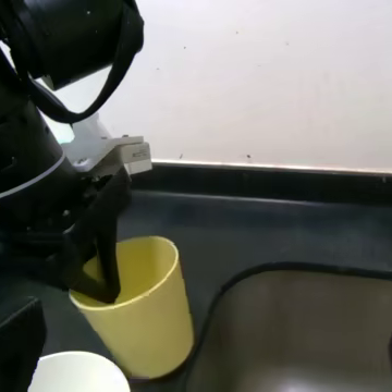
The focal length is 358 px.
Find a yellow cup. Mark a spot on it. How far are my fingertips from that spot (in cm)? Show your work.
Where the fingertips would meet: pixel (218, 325), depth ≈ 9.7 cm
Yellow cup: pixel (144, 310), depth ≈ 22.6 cm
Forward = object depth - fingertip depth = 22.6 - 9.7 = 12.9 cm
Right of the fingertips ≈ -4.7 cm
Down from the fingertips ≈ 3.6 cm
Straight-line distance = sqrt(forward^2 + right^2 + down^2) = sqrt(12.9^2 + (-4.7)^2 + 3.6^2) = 14.2 cm
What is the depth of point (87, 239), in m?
0.205
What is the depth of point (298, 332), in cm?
36.1
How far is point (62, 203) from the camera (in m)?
0.214
